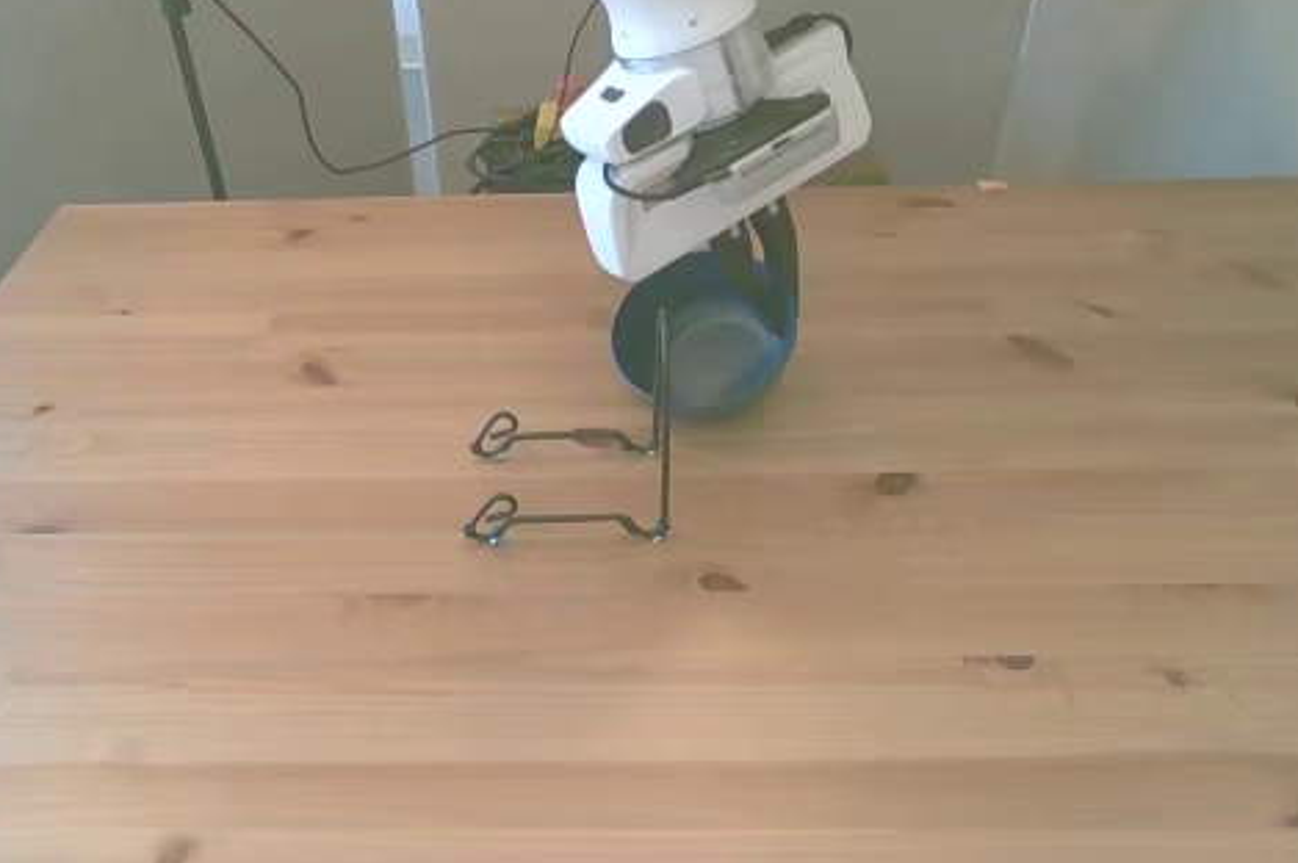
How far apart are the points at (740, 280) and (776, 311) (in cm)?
3.2
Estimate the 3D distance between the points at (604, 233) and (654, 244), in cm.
3.5
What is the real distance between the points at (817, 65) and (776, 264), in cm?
13.0
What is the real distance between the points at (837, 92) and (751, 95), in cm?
8.5
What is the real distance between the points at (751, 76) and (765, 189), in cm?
8.5
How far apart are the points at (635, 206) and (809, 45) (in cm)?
15.3
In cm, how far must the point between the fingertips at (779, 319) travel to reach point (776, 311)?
1.9
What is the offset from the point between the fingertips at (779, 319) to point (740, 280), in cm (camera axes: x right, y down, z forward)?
-3.0, -2.6, -2.2
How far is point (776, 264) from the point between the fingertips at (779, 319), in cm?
4.8
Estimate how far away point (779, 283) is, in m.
0.714
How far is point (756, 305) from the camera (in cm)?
72.2
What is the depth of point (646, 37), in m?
0.608
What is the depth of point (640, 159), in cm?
62.6
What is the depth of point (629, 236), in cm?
64.8
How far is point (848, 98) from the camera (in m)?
0.683
